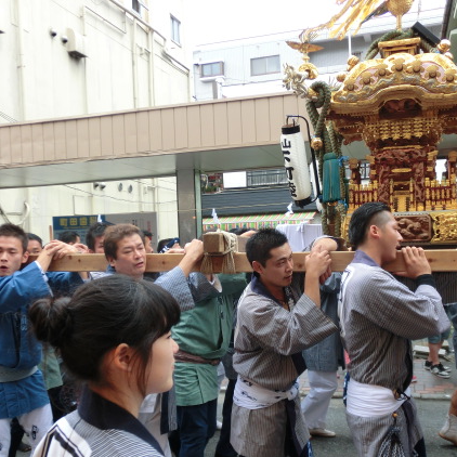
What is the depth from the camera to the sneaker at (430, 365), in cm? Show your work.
Edges: (424, 364), (450, 370)
Real span across the line of sight ≈ 29.9 cm
Span in pixels = √((450 - 424)² + (370 - 364)²) = 27 px
Focal length ≈ 560 px
Distance from the camera = focal length × real span / span in pixels = 560 × 29.9 / 27 = 620.1 cm
